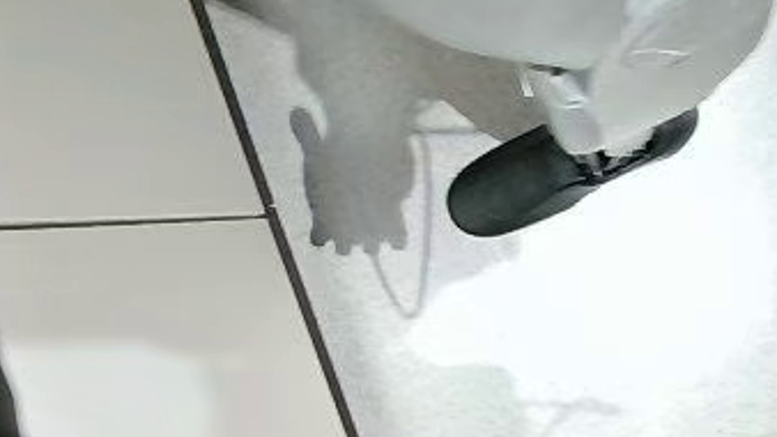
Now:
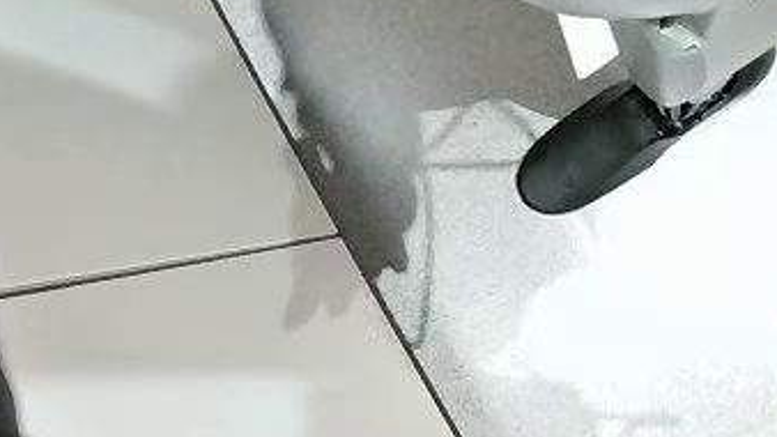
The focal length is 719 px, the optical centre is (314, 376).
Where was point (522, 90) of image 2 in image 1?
[466, 106]
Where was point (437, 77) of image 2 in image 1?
[392, 77]
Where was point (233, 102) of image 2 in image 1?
[176, 64]
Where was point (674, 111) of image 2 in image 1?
[592, 160]
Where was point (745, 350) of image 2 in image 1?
[625, 397]
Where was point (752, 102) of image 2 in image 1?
[673, 167]
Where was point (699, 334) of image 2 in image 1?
[588, 375]
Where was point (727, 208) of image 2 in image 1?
[633, 262]
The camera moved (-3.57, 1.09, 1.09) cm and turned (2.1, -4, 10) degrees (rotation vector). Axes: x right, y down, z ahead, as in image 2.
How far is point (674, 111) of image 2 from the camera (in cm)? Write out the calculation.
In image 1: (592, 160)
Lens distortion: too large to triangulate
Depth ≈ 48.1 cm
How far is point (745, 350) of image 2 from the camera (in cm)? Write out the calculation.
In image 1: (625, 397)
Lens distortion: too large to triangulate
Depth ≈ 58.5 cm
